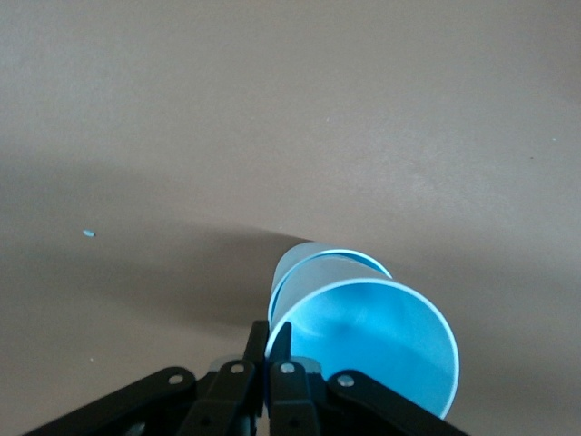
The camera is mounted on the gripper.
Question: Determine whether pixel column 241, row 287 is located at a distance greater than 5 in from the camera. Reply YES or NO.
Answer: YES

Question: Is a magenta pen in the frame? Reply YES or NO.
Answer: NO

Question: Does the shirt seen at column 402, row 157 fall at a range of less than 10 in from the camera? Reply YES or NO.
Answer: I can't spot any shirt.

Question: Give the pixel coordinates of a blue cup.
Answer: column 363, row 341

